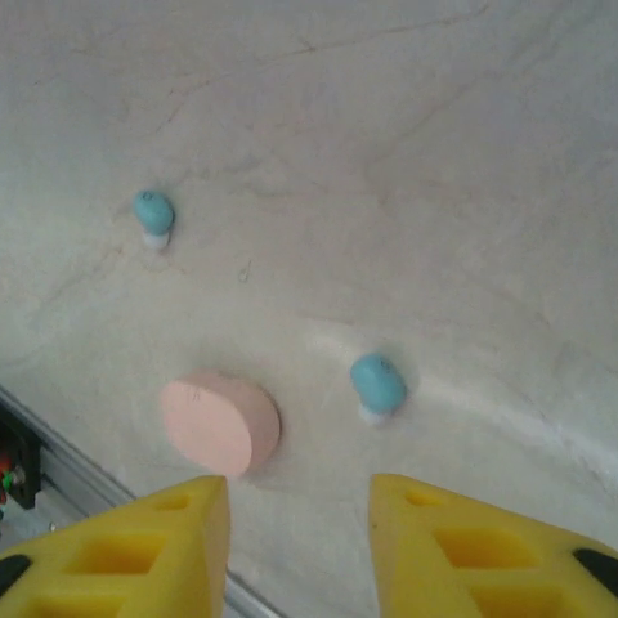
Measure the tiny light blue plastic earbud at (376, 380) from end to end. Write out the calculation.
True size ≈ 2.3 cm
Edges: (368, 354), (388, 415)
Apparent size = √((388 − 368)² + (415 − 354)²) = 64 px
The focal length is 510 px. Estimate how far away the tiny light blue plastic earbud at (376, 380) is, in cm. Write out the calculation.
Distance from the camera = focal length × true size ÷ apparent size = 510 × 2.3 ÷ 64 = 18.3 cm
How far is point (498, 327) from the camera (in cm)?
16.2
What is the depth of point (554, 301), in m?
0.15
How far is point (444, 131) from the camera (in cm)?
16.0
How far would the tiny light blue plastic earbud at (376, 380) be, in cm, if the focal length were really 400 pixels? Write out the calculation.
Distance from the camera = focal length × true size ÷ apparent size = 400 × 2.3 ÷ 64 = 14.4 cm
